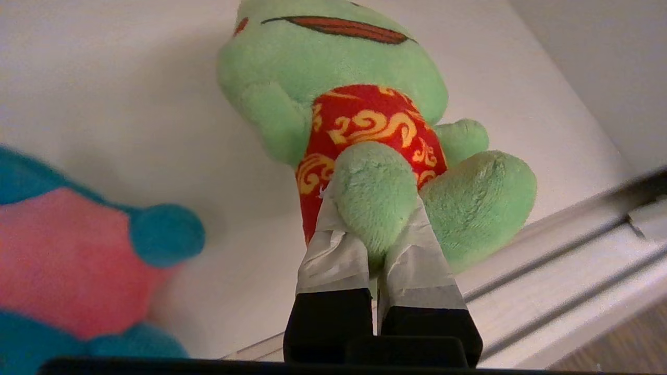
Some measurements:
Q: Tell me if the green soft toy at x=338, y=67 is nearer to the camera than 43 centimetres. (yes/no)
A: yes
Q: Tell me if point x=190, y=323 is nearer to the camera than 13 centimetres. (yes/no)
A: no
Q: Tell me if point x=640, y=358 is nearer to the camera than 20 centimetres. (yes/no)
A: no
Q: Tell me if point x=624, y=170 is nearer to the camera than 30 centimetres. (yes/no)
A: no
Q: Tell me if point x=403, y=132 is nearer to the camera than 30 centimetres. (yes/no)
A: yes
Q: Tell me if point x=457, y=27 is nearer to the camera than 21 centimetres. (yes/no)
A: no
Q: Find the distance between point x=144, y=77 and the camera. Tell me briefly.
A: The depth is 32.7 centimetres.
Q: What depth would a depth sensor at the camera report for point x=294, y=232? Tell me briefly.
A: Its depth is about 29.7 centimetres.
